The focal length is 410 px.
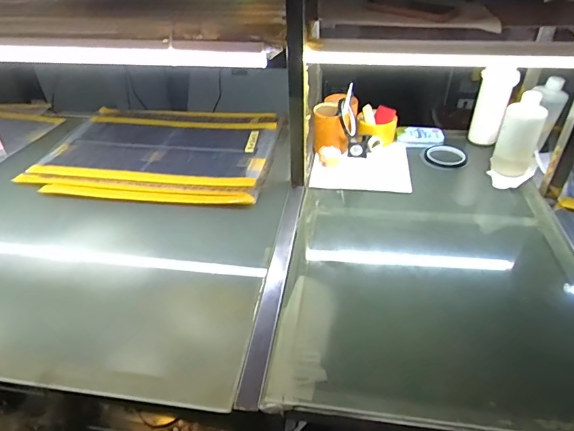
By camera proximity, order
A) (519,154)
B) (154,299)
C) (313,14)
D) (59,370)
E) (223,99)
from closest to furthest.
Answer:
(59,370) < (154,299) < (313,14) < (519,154) < (223,99)

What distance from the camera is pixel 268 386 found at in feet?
1.696

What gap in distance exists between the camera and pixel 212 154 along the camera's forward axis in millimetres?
999

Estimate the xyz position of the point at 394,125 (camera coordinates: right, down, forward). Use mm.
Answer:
(267, -222, 1005)

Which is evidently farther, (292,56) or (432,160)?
(432,160)

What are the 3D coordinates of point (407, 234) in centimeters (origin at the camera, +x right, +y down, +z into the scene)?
(23.7, 3.8, 80.0)

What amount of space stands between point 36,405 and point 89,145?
0.638 metres

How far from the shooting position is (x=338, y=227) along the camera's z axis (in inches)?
30.97

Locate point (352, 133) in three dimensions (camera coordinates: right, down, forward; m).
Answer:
(0.158, -0.198, 0.982)

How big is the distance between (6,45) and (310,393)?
845mm

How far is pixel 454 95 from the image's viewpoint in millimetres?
2014

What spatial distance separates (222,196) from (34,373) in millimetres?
442

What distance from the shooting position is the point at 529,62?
73.3 cm

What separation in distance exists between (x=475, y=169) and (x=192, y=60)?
649 millimetres

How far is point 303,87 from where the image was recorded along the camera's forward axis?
751 mm

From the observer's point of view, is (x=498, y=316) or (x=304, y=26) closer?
(x=498, y=316)

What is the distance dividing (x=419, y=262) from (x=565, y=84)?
0.515 m

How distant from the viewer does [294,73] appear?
2.413ft

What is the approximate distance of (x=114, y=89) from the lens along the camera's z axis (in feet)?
4.143

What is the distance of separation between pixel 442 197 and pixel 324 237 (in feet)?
1.047

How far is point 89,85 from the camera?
1.251 metres

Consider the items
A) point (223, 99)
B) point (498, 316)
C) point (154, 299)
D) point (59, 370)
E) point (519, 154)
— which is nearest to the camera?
point (59, 370)

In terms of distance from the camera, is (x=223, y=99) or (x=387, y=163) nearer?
(x=387, y=163)
